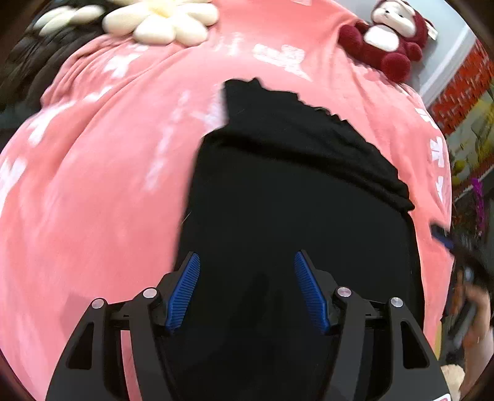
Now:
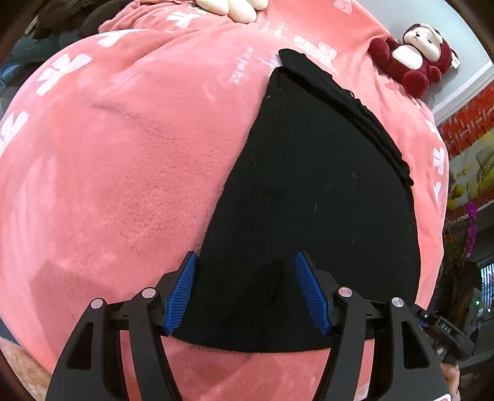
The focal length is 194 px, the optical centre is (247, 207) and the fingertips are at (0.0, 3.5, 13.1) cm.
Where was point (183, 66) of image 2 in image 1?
[98, 166]
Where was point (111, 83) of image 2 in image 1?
[42, 208]
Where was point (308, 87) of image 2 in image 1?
[257, 149]
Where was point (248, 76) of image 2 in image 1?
[170, 162]
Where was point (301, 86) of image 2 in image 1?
[246, 152]
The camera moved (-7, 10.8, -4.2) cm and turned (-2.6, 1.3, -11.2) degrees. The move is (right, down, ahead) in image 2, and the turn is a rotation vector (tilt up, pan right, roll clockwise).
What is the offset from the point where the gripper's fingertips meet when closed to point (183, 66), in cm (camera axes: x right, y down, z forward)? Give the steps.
Match in image 1: (98, 166)
Lens distortion: too large to triangulate
Depth: about 18.2 cm
Right of the camera: about -8.0 cm
Down from the camera: about -17.6 cm
From the fingertips = (right, down, depth) - fingertips = (-8.0, -17.6, 18.2) - (0.0, 3.5, 13.1) = (-8.0, -21.1, 5.1) cm
If I closed now, would that point be between the fingertips? no
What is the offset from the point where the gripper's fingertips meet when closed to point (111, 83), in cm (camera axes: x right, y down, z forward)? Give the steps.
Match in image 1: (42, 208)
Lens distortion: too large to triangulate
Depth: about 14.2 cm
Right of the camera: about -15.5 cm
Down from the camera: about -14.1 cm
From the fingertips = (right, down, depth) - fingertips = (-15.5, -14.1, 14.2) - (0.0, 3.5, 13.1) = (-15.5, -17.6, 1.1) cm
If I closed now, would that point be between the fingertips? no
